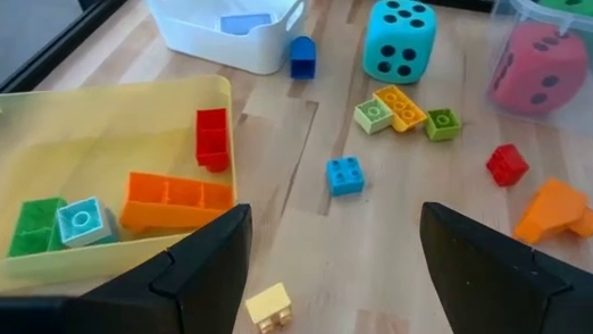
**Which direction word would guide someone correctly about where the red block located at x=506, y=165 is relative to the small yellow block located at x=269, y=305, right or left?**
right

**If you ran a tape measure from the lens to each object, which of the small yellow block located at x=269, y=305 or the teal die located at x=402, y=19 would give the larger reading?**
the teal die

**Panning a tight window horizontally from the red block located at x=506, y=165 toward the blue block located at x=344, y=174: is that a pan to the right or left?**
left

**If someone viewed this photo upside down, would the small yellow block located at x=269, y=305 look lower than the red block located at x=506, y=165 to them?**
no

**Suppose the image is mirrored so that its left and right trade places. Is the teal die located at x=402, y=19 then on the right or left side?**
left

